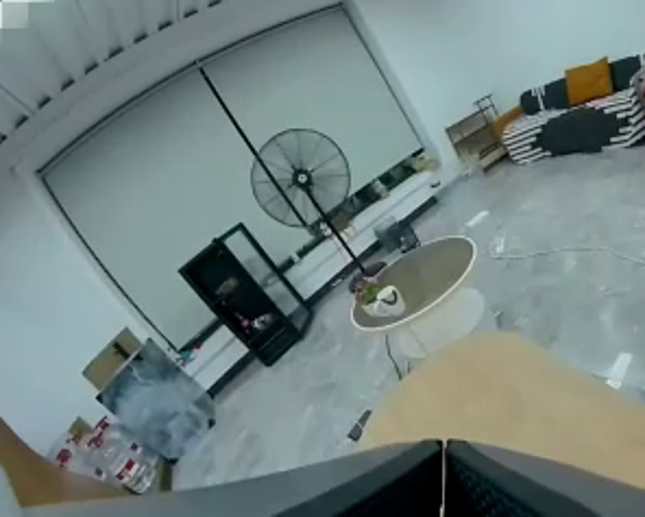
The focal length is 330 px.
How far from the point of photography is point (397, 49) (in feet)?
12.089

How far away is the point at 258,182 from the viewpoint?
110.24 inches

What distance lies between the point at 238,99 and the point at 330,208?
158.1 cm

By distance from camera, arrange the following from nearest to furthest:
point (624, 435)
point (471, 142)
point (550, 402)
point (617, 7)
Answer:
point (624, 435), point (550, 402), point (617, 7), point (471, 142)

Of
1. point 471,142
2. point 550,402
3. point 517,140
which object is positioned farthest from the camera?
point 471,142

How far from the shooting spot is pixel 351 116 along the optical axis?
379.9 cm

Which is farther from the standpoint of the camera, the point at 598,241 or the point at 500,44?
the point at 500,44

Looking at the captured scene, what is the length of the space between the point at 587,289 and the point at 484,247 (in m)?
0.991

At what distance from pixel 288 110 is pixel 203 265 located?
1885mm

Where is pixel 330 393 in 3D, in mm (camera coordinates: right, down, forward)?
(15, 816, 1969)

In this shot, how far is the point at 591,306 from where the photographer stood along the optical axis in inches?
41.54

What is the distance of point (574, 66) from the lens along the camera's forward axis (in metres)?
2.583

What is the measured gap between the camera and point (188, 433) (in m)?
2.661

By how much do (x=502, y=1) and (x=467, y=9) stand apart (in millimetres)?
510

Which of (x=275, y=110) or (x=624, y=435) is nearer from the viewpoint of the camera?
(x=624, y=435)

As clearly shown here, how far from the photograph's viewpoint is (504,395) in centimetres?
57.0

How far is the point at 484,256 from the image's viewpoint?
79.40 inches

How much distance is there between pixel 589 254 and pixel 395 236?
2.014 metres

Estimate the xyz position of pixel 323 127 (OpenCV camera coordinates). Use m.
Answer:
(-0.037, -1.451, 3.726)

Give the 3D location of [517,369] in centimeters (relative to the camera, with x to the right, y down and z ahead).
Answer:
(40.7, 24.2, 59.8)

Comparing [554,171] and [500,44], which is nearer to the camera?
[554,171]

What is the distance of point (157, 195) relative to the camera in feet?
10.953

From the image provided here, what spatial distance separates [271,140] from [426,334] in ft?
6.788
